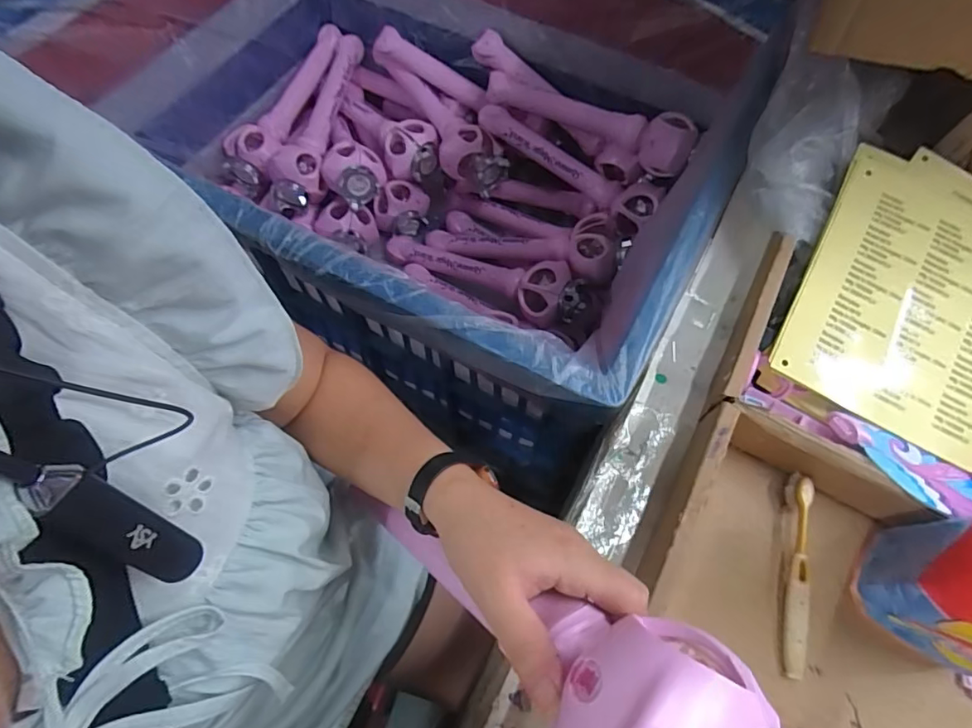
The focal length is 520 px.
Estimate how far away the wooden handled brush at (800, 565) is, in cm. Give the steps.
Edge pixels: (801, 475), (792, 679)
Real span across the line of sight ≈ 14.7 cm
Span in the image = sqrt((801 - 792)^2 + (679 - 475)^2) = 204 px
Depth = focal length * real span / span in the image = 520 * 14.7 / 204 = 37.5 cm
